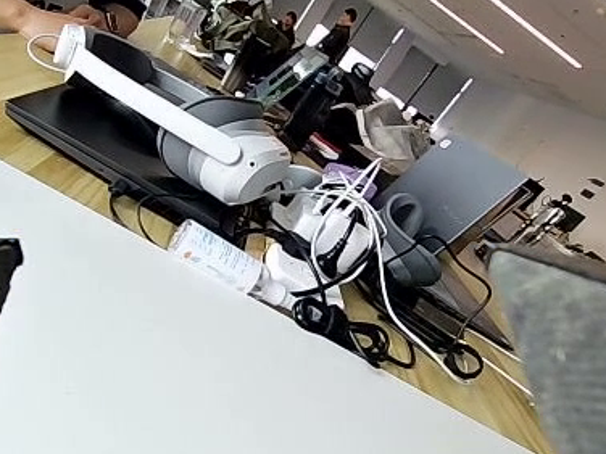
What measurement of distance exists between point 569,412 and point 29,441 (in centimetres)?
22.7

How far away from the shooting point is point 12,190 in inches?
14.20

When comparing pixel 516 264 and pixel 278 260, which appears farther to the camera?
pixel 278 260

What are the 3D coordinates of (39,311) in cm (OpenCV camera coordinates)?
(-15.9, 5.1, 27.9)

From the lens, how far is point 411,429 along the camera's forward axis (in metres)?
0.435

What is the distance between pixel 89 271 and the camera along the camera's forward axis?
1.110 ft

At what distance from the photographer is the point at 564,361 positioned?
2.86 inches

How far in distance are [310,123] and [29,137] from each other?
85.7 centimetres

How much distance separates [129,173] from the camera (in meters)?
0.478

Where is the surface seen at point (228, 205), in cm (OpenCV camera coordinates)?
(-8.2, -2.4, 52.2)

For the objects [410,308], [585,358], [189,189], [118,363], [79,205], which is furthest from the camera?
[410,308]

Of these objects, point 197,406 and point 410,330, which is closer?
point 197,406

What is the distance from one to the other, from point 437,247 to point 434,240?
0.024 meters

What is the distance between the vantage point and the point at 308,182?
2.322ft

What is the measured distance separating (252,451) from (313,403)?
9.2 centimetres

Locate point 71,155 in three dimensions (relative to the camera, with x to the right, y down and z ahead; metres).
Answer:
(-0.226, -0.070, 0.459)

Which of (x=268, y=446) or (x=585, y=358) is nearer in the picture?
(x=585, y=358)

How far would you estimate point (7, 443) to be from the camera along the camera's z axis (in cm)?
20.4

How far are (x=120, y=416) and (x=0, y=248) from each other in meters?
0.206

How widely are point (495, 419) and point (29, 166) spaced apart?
0.574 meters

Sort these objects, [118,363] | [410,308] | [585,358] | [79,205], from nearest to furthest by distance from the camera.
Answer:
[585,358] < [118,363] < [79,205] < [410,308]

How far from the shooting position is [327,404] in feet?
1.268

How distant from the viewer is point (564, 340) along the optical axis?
7.3cm
